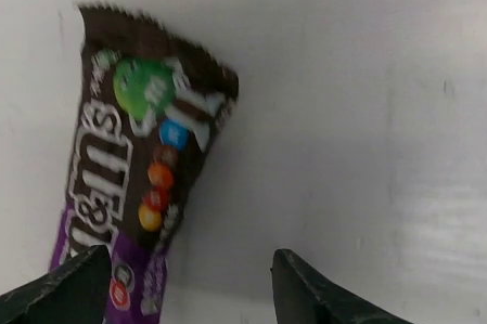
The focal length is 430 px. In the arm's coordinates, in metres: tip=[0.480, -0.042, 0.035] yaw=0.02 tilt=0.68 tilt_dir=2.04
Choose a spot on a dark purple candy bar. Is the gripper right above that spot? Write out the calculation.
Dark purple candy bar: pixel (137, 190)
Where the gripper would land: (200, 246)
Error right in the image: about -0.013 m
Error up in the image: about 0.025 m
Image right, in the arm's axes = (cos(yaw), sin(yaw)) = (cos(0.02), sin(0.02)) = (1.000, 0.020)
Image up, in the arm's axes = (-sin(yaw), cos(yaw)) = (-0.020, 1.000)
Move = error right * image right + error up * image up = -0.013 * (1.000, 0.020) + 0.025 * (-0.020, 1.000) = (-0.013, 0.025) m
Goal = tip + move = (0.480, -0.042) + (-0.013, 0.025) = (0.467, -0.017) m
Length of the move = sqrt((-0.013)^2 + 0.025^2) = 0.028 m
Lined up (within 0.02 m)? 0.028 >= 0.02, so no
